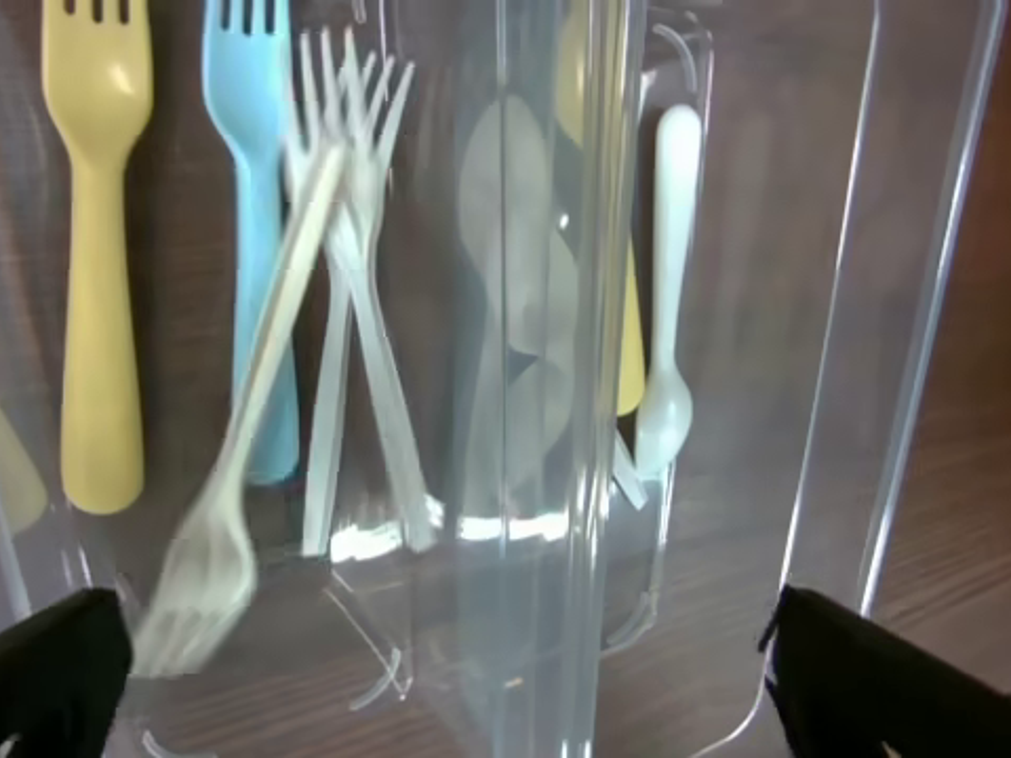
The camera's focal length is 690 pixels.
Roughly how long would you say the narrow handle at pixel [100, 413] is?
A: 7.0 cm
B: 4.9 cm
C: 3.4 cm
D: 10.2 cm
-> D
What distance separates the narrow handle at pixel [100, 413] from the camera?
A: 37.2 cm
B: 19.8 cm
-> B
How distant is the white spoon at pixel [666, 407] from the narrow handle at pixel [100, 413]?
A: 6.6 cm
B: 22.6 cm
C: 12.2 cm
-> B
